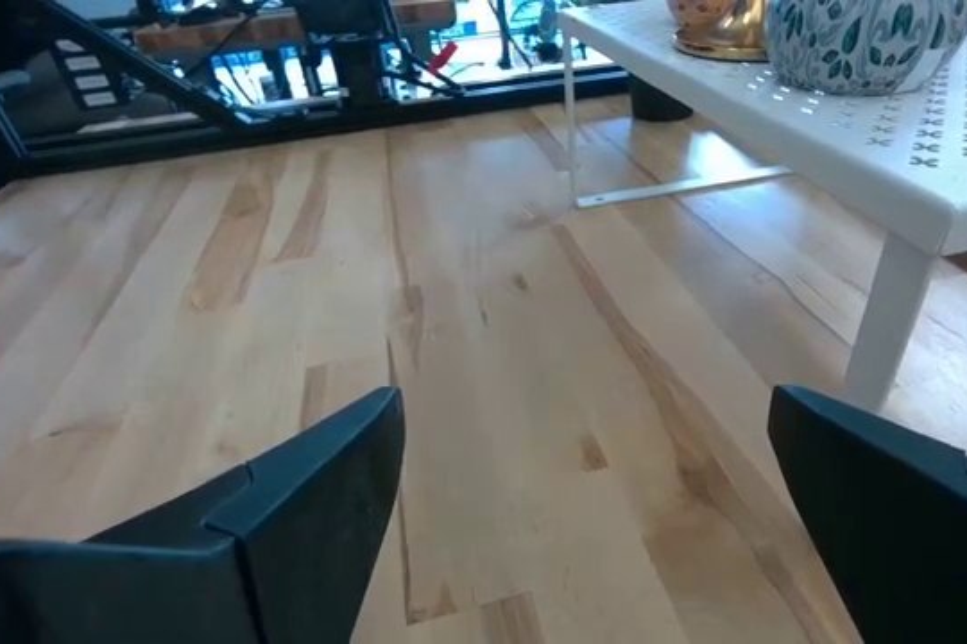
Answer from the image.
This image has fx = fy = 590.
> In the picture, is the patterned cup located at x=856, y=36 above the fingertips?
Yes.
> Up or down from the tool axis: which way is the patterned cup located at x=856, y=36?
It's up.
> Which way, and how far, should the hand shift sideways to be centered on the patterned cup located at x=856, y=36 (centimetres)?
Around 8.4cm right.
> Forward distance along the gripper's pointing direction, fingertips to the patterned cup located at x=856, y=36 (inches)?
I'd say 4.0in.
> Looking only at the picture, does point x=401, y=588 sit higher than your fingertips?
No.
